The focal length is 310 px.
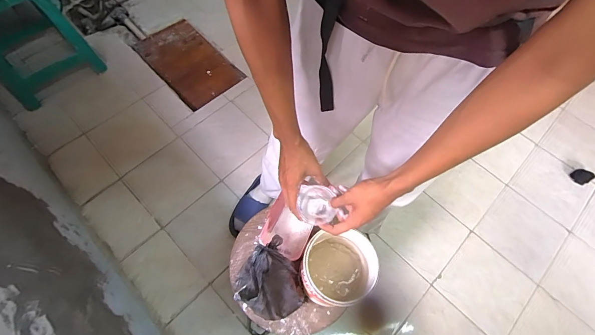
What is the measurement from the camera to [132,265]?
1218 mm

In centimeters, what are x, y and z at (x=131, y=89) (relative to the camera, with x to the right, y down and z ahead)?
(-82.4, -39.0, 156.5)

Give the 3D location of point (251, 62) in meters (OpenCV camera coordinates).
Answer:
(-0.065, -0.148, 0.444)

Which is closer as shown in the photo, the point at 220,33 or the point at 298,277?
the point at 298,277

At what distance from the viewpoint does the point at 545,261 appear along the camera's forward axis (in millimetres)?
1296

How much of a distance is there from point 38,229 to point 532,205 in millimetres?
1880

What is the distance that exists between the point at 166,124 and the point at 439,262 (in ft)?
4.43

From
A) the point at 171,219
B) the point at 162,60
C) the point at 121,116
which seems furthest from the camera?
the point at 162,60

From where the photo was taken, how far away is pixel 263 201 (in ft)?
4.09

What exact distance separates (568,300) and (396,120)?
1247 mm

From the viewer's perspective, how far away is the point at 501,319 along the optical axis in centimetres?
120.4

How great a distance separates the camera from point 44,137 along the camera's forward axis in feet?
4.62

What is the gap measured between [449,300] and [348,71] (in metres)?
1.08

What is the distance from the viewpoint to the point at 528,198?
1.45m

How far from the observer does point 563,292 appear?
1.25 meters

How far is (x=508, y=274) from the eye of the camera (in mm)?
1263

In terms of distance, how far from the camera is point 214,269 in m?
1.21

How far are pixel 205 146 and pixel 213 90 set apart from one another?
0.33 m

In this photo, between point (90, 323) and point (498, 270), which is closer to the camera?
point (90, 323)

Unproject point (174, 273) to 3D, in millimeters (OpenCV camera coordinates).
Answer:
(-485, 416, 1240)

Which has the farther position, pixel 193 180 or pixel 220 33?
pixel 220 33

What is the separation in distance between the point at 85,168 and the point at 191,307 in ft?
2.56

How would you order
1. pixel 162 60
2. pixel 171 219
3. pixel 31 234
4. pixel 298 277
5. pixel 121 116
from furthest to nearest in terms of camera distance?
pixel 162 60 > pixel 121 116 > pixel 171 219 > pixel 31 234 > pixel 298 277
